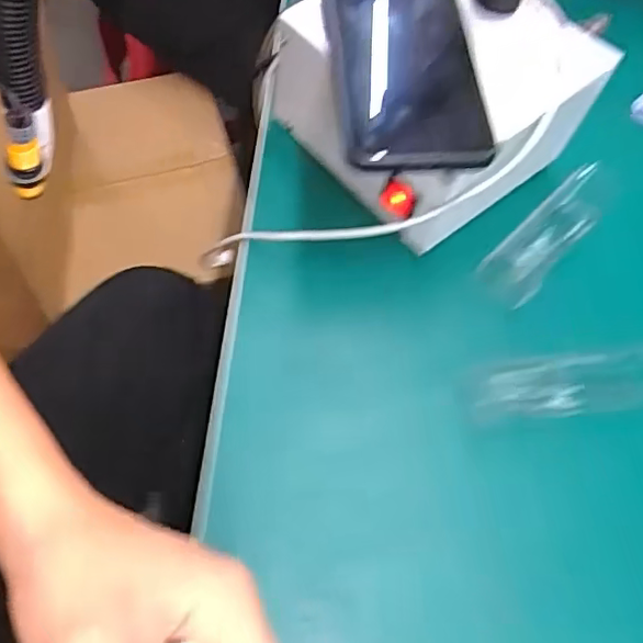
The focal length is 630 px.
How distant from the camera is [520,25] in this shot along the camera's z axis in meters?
0.405

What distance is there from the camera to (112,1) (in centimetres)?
82.7

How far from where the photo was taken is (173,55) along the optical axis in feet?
2.913

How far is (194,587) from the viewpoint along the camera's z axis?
0.227 metres

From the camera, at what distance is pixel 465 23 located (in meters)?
0.401

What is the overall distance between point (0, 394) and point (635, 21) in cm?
59.5

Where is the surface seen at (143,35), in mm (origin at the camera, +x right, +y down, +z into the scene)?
(-267, -433, 876)

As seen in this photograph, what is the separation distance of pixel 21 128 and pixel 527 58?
313 millimetres

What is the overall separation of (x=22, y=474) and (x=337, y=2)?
319 mm

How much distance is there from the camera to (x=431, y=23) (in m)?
0.392

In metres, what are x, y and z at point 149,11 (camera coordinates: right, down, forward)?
(-0.243, -0.447, 0.828)

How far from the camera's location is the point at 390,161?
33.8 cm

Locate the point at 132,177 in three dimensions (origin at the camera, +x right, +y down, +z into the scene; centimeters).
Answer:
(-25.8, -19.5, 82.1)

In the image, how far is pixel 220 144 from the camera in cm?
83.7

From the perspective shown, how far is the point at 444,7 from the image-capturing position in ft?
1.291

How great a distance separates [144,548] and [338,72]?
0.308 metres

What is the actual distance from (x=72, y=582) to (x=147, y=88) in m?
0.782
